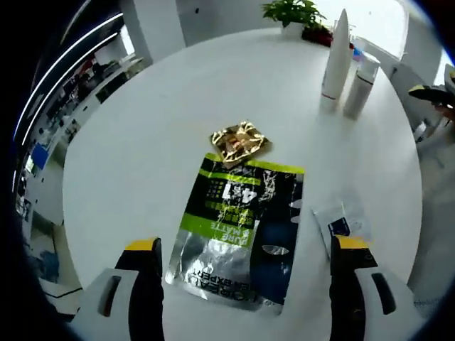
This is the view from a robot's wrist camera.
From the camera's viewpoint, the farther of the gold sachet at (239, 141) and the black-and-green sachet at (238, 227) is the gold sachet.
The gold sachet at (239, 141) is approximately 6.1 centimetres in width.
distance from the black-and-green sachet at (238, 227) to the gold sachet at (239, 141) is roughly 10.7 centimetres
